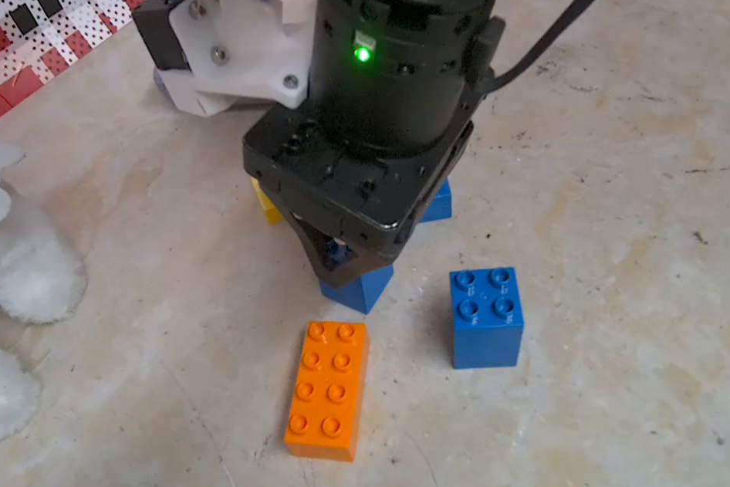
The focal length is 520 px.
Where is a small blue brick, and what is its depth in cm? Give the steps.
Location: (484, 292)
Opposite edges: (485, 270), (490, 366)
Size in the image = √((490 − 485)² + (366 − 270)²) = 96 px
Physical size ≈ 4.6 cm
Distance from the camera = focal length × physical size ÷ size in the image = 520 × 4.6 ÷ 96 = 24.9 cm
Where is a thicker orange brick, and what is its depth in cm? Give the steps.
Location: (334, 353)
Opposite edges: (319, 457), (334, 323)
Size in the image = √((334 − 319)² + (457 − 323)²) = 135 px
Physical size ≈ 6.5 cm
Distance from the camera = focal length × physical size ÷ size in the image = 520 × 6.5 ÷ 135 = 25.0 cm
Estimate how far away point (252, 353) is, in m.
0.298
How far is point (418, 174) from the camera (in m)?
0.195
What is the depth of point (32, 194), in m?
0.407
